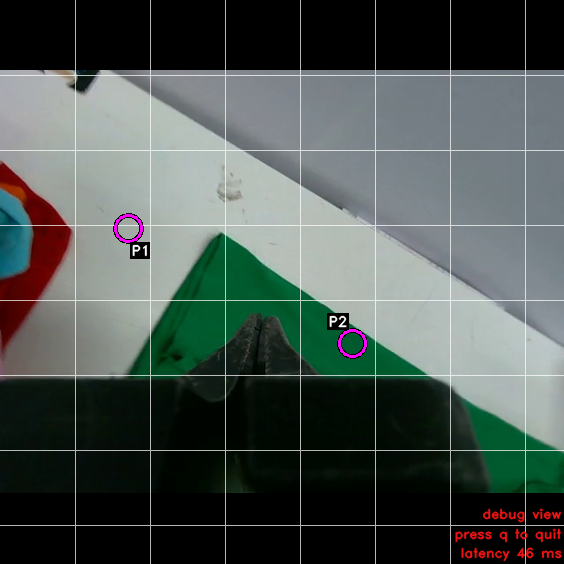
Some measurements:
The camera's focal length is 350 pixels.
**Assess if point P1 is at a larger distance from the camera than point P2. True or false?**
False.

